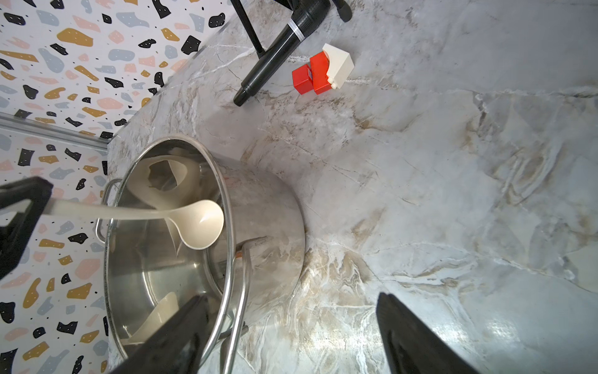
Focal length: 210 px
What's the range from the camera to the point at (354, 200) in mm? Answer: around 305 mm
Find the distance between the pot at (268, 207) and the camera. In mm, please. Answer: around 258 mm
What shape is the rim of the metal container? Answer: Its rim is round, looking like an oval from this angle.
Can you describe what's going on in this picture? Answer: A shiny metal pot sits on a marble-patterned surface, with a pale ladle-like spoon held over its opening by something black at the left edge. A few small red and white pieces and a black stand-like object lie near the top. Along the left side is a white speckled pattern with orange, pink and black patches, and dark blurry gripper fingers show at the bottom.
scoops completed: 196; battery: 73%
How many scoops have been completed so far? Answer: 196 scoops
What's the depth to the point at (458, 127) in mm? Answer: around 253 mm
